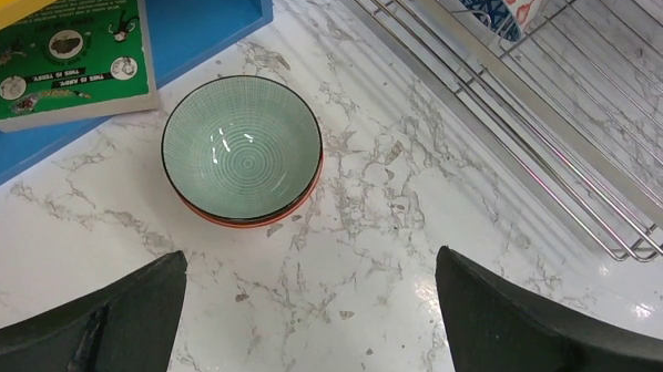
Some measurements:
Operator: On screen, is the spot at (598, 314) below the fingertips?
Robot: yes
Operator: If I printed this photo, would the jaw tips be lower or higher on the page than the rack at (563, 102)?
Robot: lower
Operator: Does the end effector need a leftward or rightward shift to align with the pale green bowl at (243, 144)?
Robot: left
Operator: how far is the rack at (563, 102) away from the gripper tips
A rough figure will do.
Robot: 379 millimetres
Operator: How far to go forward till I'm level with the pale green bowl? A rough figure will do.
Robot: 185 millimetres
